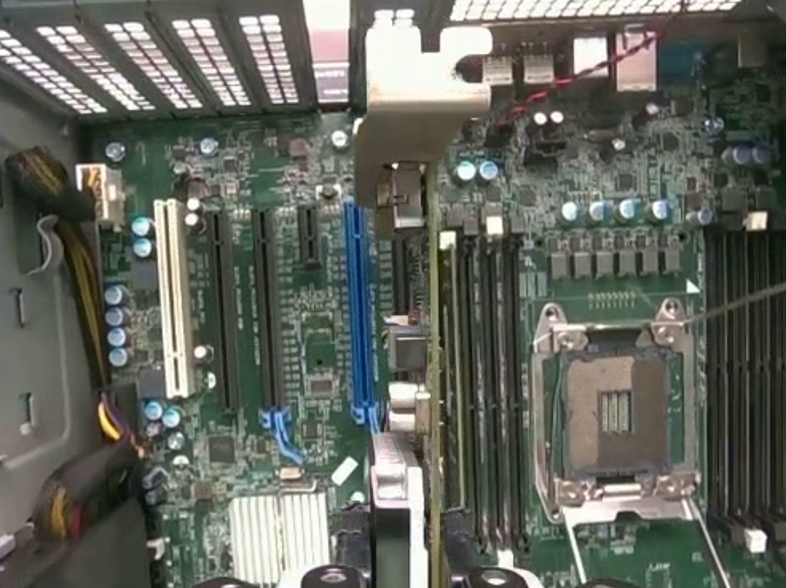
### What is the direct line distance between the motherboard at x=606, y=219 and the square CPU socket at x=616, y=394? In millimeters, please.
~81 mm

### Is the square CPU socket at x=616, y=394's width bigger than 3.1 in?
No.

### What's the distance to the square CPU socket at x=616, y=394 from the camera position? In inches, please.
About 11.4 in from the camera.

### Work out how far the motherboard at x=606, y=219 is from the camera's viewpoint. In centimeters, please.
About 28.5 cm from the camera.

